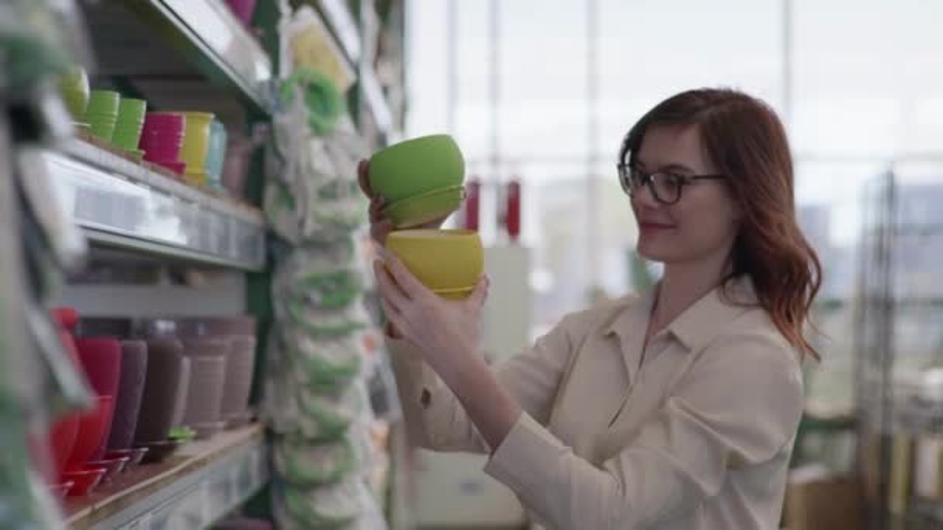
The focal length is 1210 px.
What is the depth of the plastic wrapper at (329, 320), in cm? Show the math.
Endpoints: (274, 318), (371, 319)
True size ≈ 19.8 cm
Size in the image = √((371 - 274)² + (319 - 318)²) = 97 px
Depth = focal length × true size / size in the image = 1210 × 19.8 / 97 = 247.0 cm
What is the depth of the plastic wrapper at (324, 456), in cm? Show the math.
Endpoints: (273, 461), (364, 457)
True size ≈ 18.6 cm
Size in the image = √((364 - 273)² + (461 - 457)²) = 91 px
Depth = focal length × true size / size in the image = 1210 × 18.6 / 91 = 247.3 cm
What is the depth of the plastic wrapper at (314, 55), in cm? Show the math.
Endpoints: (293, 12), (344, 93)
True size ≈ 21.3 cm
Size in the image = √((344 - 293)² + (93 - 12)²) = 96 px
Depth = focal length × true size / size in the image = 1210 × 21.3 / 96 = 268.5 cm
